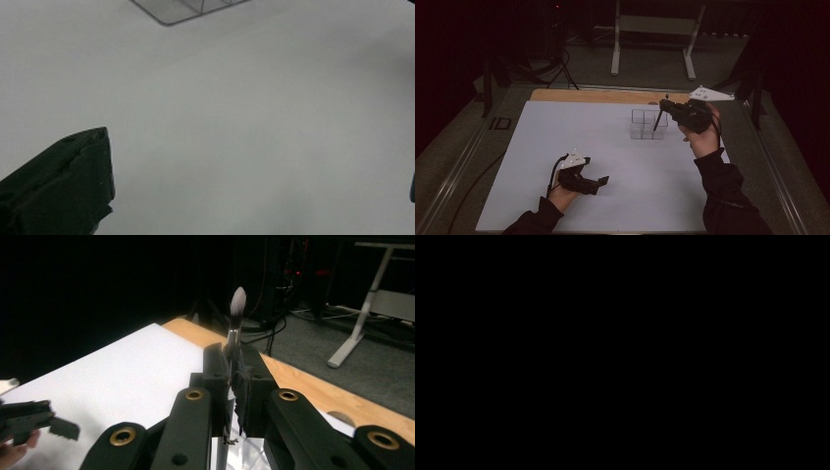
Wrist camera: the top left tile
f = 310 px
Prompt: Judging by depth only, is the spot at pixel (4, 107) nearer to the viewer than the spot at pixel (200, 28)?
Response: Yes.

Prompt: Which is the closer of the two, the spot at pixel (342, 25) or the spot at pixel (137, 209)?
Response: The spot at pixel (137, 209).

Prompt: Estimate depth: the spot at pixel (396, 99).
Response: Roughly 0.265 m.

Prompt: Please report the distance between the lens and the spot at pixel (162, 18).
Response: Roughly 0.279 m.

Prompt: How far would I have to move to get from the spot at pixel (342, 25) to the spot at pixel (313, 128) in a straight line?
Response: Roughly 0.184 m.

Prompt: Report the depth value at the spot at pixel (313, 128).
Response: Roughly 0.220 m.

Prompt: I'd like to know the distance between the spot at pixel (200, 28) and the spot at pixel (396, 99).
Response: Roughly 0.190 m.

